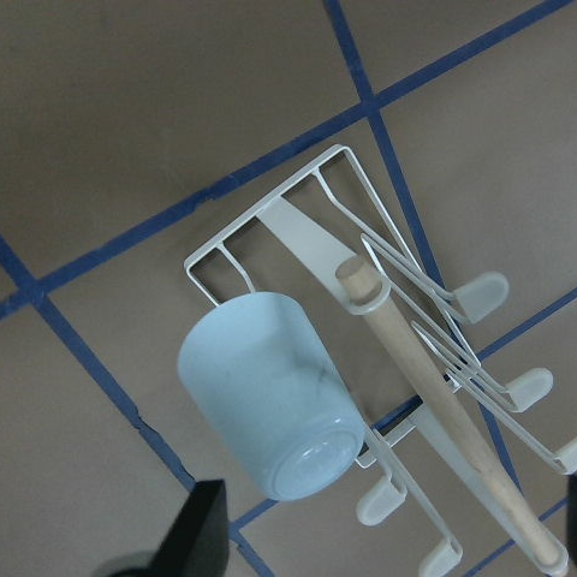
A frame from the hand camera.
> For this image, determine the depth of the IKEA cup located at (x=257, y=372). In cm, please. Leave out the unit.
23.1
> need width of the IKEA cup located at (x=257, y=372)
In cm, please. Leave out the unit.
5.7
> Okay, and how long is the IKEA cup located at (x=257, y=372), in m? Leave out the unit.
0.090
